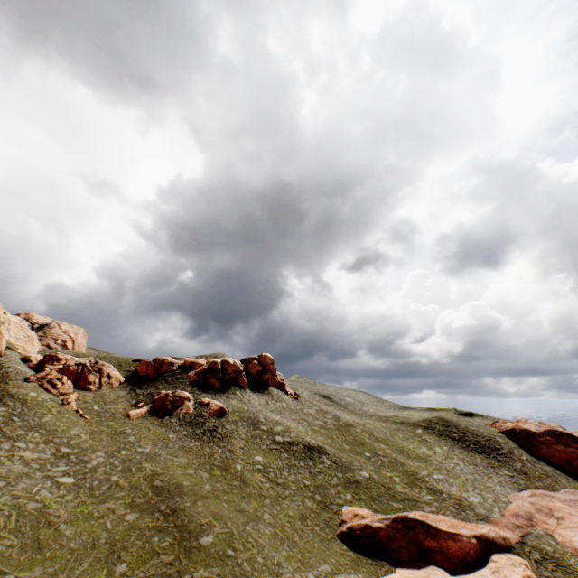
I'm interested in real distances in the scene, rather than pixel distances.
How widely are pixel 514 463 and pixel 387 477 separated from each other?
27.4 m

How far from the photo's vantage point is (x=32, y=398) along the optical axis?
36750 mm

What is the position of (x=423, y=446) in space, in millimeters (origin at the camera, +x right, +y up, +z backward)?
(24305, -28561, -52375)

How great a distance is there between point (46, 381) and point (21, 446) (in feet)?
46.6

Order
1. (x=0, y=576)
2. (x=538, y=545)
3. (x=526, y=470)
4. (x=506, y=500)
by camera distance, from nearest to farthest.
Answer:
(x=0, y=576) → (x=538, y=545) → (x=506, y=500) → (x=526, y=470)

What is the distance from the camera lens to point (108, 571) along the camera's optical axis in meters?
20.3

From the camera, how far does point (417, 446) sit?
52094 millimetres

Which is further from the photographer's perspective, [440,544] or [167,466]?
[167,466]

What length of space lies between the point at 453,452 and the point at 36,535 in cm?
5787

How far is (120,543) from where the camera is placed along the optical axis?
2253 cm

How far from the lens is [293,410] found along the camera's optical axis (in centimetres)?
5684

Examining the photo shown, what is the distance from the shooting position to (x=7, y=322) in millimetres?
64312

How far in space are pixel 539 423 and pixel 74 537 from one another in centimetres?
9300

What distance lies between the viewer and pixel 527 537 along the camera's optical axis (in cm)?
3144

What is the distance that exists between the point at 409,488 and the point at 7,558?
4026 centimetres

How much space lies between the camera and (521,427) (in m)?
59.5

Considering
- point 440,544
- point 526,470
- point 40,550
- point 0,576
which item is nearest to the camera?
point 0,576

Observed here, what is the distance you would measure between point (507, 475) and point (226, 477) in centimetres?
4497

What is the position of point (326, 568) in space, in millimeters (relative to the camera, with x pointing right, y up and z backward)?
(3143, -23439, -24234)

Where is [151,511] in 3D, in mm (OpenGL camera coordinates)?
(-12532, -20257, -26297)

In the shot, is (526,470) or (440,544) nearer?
(440,544)

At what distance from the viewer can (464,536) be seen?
2798cm

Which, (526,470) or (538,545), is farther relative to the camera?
(526,470)
